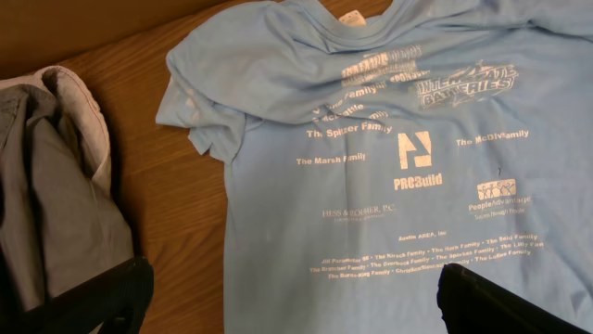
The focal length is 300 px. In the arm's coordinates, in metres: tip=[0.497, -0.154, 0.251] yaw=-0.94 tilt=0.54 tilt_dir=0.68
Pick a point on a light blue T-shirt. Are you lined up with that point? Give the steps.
Light blue T-shirt: at (396, 129)
Spot straight below the gripper: (302, 215)
Error right in the picture ≈ 0.109 m
Error up in the picture ≈ 0.101 m
Picture right, in the arm's axes = (cos(yaw), sin(yaw)) = (cos(-0.94), sin(-0.94)) = (0.590, -0.808)
Picture up, in the arm's axes = (-sin(yaw), cos(yaw)) = (0.808, 0.590)
Move = error right · picture right + error up · picture up = 0.109 · (0.590, -0.808) + 0.101 · (0.808, 0.590) = (0.146, -0.028) m
Target = tip + move = (0.497, -0.154) + (0.146, -0.028) = (0.643, -0.182) m
Length of the move = √(0.146² + (-0.028)²) = 0.149 m
Lined up (within 0.02 m)? 0.149 ≥ 0.02, so no
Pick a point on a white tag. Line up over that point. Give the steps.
White tag: at (353, 19)
Spot straight below the gripper: (302, 215)
Error right in the picture ≈ 0.058 m
Error up in the picture ≈ 0.228 m
Picture right, in the arm's axes = (cos(yaw), sin(yaw)) = (cos(-0.94), sin(-0.94)) = (0.590, -0.808)
Picture up, in the arm's axes = (-sin(yaw), cos(yaw)) = (0.808, 0.590)
Move = error right · picture right + error up · picture up = 0.058 · (0.590, -0.808) + 0.228 · (0.808, 0.590) = (0.218, 0.088) m
Target = tip + move = (0.497, -0.154) + (0.218, 0.088) = (0.715, -0.066) m
Length of the move = √(0.218² + 0.088²) = 0.235 m
Lined up to begin with (within 0.02 m)? 0.235 ≥ 0.02, so no
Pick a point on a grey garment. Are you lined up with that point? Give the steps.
Grey garment: at (65, 230)
Spot straight below the gripper: (302, 215)
Error right in the picture ≈ -0.221 m
Error up in the picture ≈ -0.012 m
Picture right, in the arm's axes = (cos(yaw), sin(yaw)) = (cos(-0.94), sin(-0.94)) = (0.590, -0.808)
Picture up, in the arm's axes = (-sin(yaw), cos(yaw)) = (0.808, 0.590)
Move = error right · picture right + error up · picture up = -0.221 · (0.590, -0.808) + (-0.012) · (0.808, 0.590) = (-0.140, 0.171) m
Target = tip + move = (0.497, -0.154) + (-0.140, 0.171) = (0.357, 0.017) m
Length of the move = √((-0.140)² + 0.171²) = 0.221 m
Lined up (within 0.02 m)? 0.221 ≥ 0.02, so no
